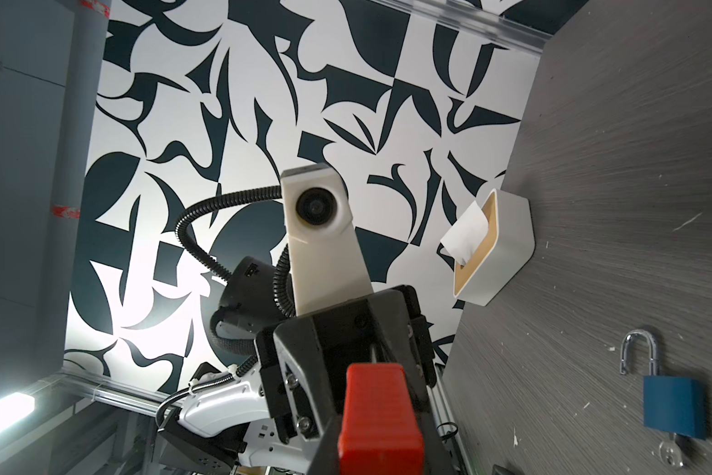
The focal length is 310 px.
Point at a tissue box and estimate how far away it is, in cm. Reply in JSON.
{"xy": [505, 250], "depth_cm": 46.4}
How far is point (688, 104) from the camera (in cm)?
27.3
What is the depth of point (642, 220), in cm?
28.8
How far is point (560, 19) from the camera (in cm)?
60.6
